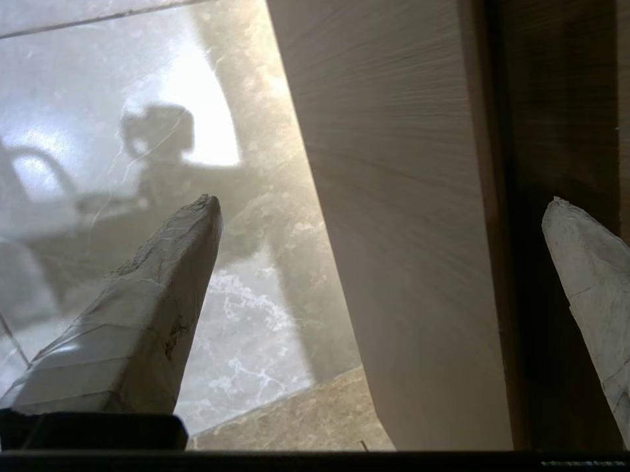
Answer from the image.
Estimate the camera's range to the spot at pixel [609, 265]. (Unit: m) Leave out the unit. 0.086
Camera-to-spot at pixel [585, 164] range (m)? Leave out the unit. 0.122
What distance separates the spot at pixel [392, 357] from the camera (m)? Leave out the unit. 0.322
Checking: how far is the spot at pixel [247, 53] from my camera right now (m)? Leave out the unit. 0.564
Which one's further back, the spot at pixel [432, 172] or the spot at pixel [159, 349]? spot at pixel [432, 172]
